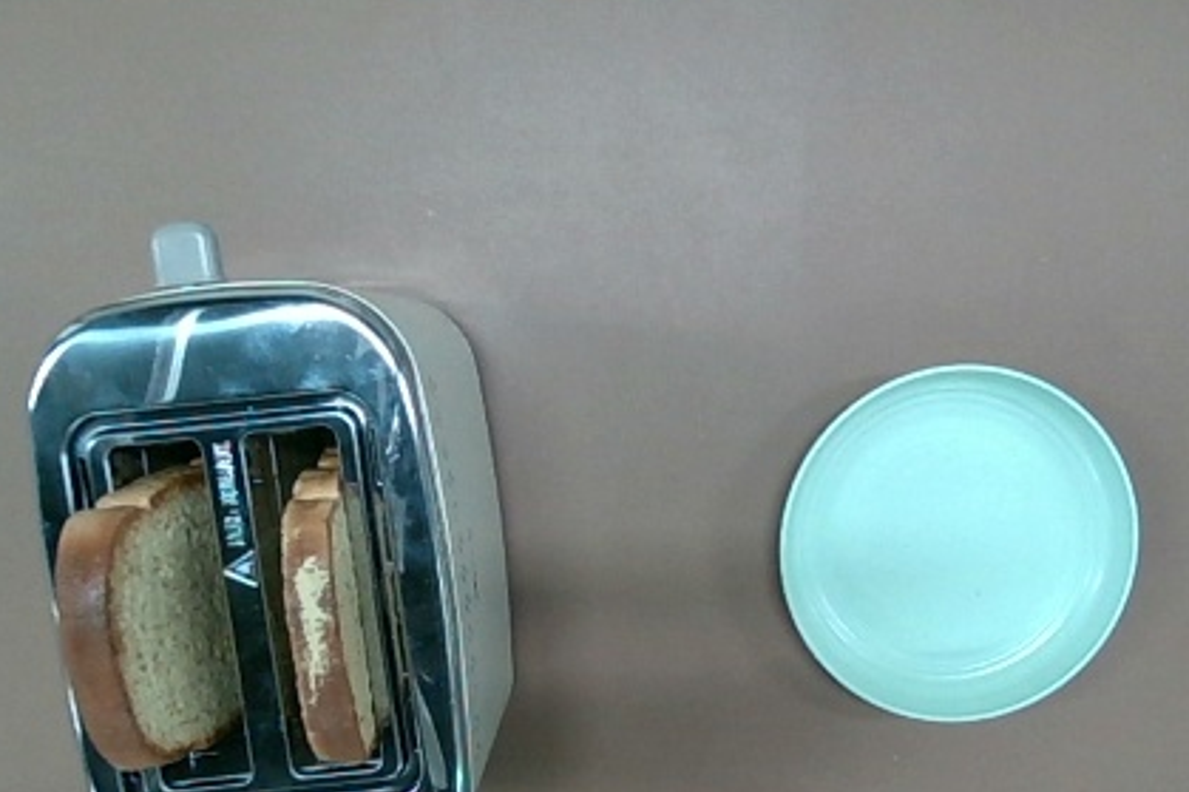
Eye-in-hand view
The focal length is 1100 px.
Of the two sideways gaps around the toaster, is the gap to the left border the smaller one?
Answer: yes
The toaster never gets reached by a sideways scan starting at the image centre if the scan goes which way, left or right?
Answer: right
